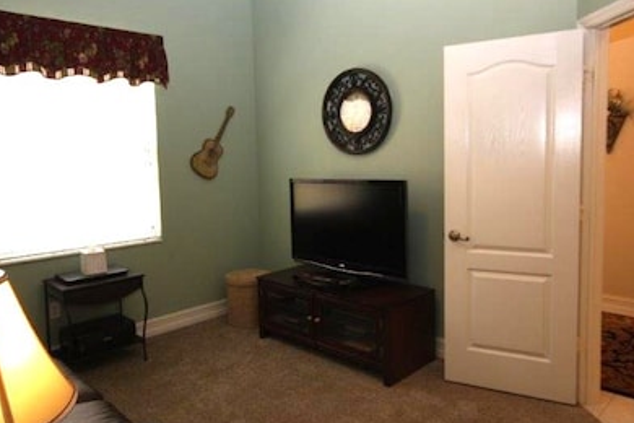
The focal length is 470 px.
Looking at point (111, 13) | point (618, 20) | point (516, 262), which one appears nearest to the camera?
point (618, 20)

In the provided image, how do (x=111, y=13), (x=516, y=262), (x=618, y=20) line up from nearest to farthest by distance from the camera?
(x=618, y=20)
(x=516, y=262)
(x=111, y=13)

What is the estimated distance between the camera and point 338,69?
3.68m

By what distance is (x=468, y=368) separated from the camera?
2.96 metres

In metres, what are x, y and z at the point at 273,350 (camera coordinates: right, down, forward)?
(-0.32, 1.01, 3.50)

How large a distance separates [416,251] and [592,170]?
1223 mm

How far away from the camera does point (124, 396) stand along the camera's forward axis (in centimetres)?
287

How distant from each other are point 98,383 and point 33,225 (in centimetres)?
116

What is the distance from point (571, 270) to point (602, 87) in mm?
989

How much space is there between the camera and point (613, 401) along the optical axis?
2.78 metres

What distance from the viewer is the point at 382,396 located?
285 centimetres

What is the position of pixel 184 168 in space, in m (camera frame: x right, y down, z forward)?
(-1.12, -0.37, 3.92)

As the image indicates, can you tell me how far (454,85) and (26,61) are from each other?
107 inches

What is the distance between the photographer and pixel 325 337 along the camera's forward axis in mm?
3306

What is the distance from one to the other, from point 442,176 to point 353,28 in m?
1.33

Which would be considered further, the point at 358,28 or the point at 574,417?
the point at 358,28

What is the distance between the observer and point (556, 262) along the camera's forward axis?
8.64 feet

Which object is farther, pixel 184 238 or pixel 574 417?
pixel 184 238

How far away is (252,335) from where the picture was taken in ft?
12.4

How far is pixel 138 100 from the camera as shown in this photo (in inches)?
143

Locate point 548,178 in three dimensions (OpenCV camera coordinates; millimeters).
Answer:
(1241, -185, 2600)

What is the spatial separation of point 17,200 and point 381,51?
2739 mm
